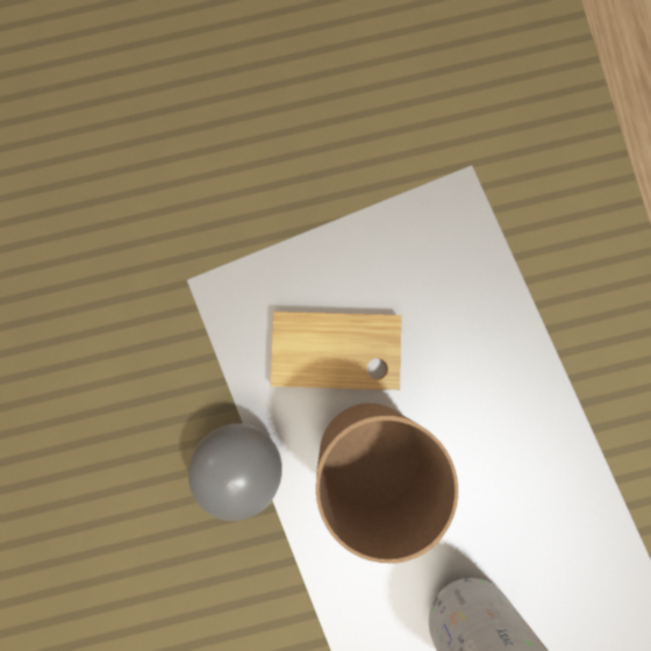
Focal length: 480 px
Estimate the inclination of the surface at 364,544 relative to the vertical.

0 degrees

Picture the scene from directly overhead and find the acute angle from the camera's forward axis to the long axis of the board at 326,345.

87 degrees

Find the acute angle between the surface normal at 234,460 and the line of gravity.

24 degrees

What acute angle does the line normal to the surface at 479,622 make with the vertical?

90 degrees

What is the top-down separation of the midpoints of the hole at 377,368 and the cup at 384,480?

0.07 m

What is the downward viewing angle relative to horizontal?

85 degrees

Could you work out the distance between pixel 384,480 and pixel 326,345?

0.11 m

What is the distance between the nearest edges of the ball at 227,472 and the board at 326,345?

0.03 m

